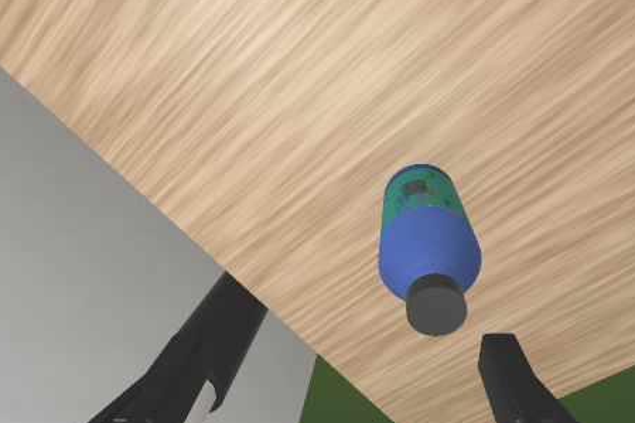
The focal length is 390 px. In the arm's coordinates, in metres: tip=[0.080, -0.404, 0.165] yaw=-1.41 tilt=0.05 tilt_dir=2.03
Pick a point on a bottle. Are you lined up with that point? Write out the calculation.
Bottle: at (427, 249)
Spot straight below the gripper: (377, 160)
Offset right in the image: about 0.033 m
Offset up in the image: about -0.014 m
Image right, in the arm's axes = (cos(yaw), sin(yaw)) = (cos(-1.41), sin(-1.41)) = (0.160, -0.987)
Image up, in the arm's axes = (-sin(yaw), cos(yaw)) = (0.987, 0.160)
Move = offset right * image right + offset up * image up = 0.033 * (0.160, -0.987) + (-0.014) * (0.987, 0.160) = (-0.009, -0.035) m
New position = tip + move = (0.080, -0.404) + (-0.009, -0.035) = (0.071, -0.439) m
Distance to move = sqrt((-0.009)^2 + (-0.035)^2) = 0.036 m
Lined up (within 0.02 m)? 0.036 >= 0.02, so no
